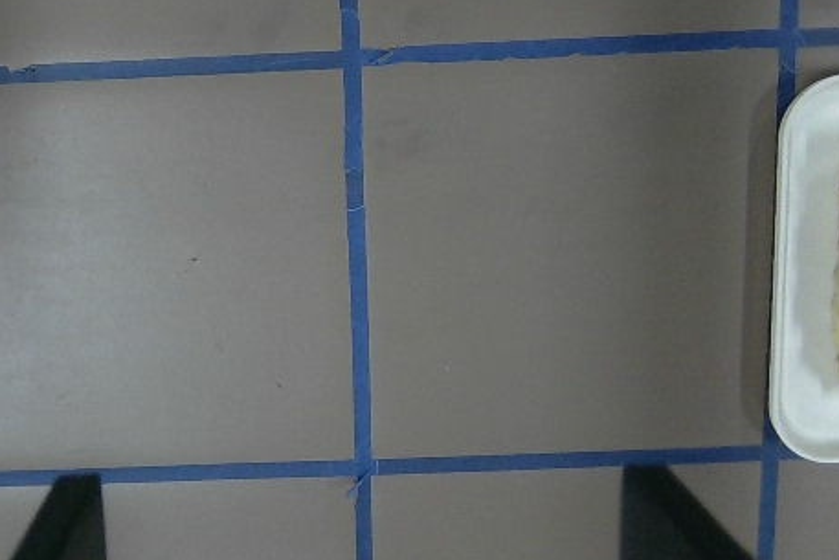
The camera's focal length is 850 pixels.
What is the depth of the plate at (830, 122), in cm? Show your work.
True size ≈ 22.2 cm
Opposite edges: (823, 81), (823, 461)
Size in the image = 461 − 81 = 380 px
Distance = focal length × true size ÷ size in the image = 850 × 22.2 ÷ 380 = 49.7 cm
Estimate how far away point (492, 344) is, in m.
0.494
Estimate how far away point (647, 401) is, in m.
0.497
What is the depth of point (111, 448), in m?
0.507
